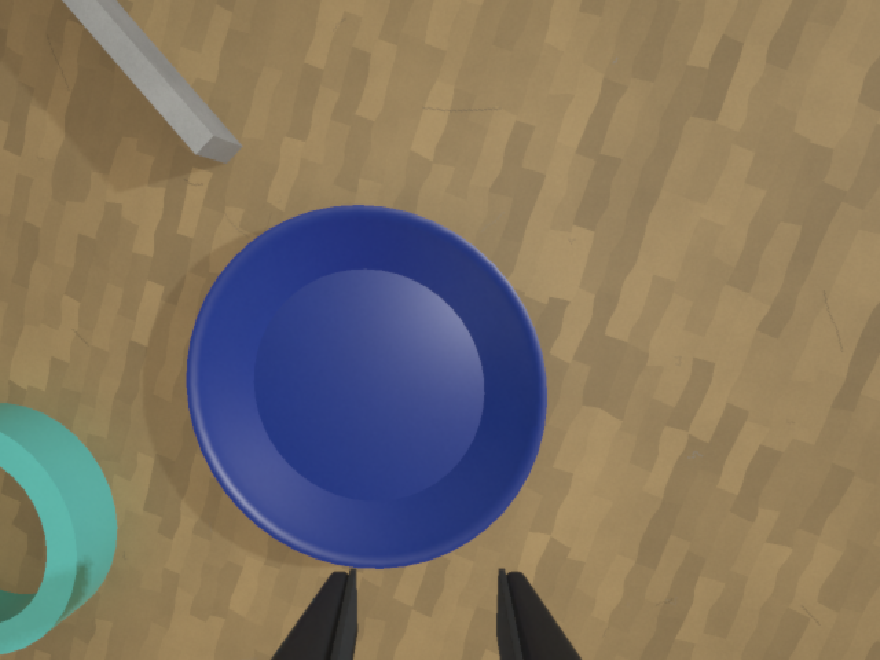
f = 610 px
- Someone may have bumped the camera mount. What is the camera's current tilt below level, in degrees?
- 79°
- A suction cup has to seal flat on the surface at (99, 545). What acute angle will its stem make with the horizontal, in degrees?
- 0°
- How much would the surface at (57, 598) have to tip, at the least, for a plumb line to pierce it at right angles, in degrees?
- 0°
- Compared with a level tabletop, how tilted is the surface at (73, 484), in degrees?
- 90°
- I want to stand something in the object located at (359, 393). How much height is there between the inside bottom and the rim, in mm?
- 10 millimetres
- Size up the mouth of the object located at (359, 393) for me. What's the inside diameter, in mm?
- 134 millimetres
